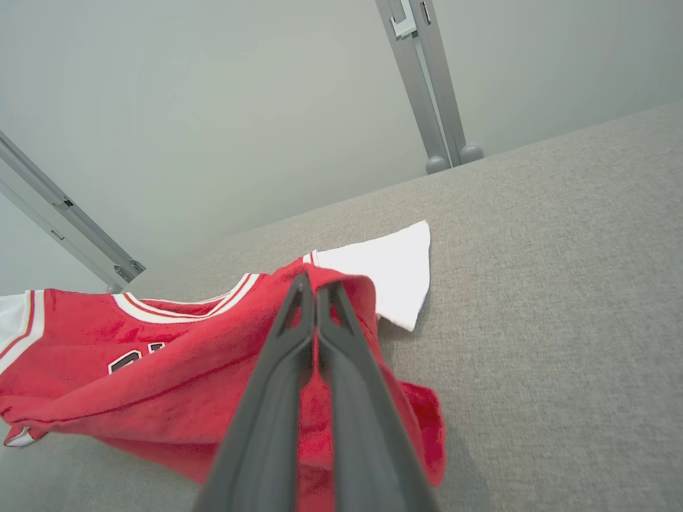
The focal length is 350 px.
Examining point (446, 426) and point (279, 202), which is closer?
point (446, 426)

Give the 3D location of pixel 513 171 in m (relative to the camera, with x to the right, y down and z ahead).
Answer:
(0.179, -0.088, 0.385)

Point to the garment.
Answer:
(147,356)

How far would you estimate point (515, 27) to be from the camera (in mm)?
569

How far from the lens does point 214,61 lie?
65.5cm

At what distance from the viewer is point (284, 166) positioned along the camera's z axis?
30.96 inches

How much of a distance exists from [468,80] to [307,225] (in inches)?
15.83

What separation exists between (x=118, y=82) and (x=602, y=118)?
94.5cm

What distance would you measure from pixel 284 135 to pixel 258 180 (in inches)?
5.38

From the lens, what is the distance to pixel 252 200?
2.825 feet

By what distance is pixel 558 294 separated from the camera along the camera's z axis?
0.839ft

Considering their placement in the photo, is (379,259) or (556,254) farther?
(379,259)

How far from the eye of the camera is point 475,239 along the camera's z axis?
0.326 meters

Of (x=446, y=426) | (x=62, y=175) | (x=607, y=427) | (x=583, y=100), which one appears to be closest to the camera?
(x=607, y=427)

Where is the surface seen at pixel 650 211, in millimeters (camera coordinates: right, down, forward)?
(227, -33, 276)

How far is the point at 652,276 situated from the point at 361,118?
21.99 inches

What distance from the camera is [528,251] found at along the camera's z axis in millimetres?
292

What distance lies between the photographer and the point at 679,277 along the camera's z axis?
23.3 cm
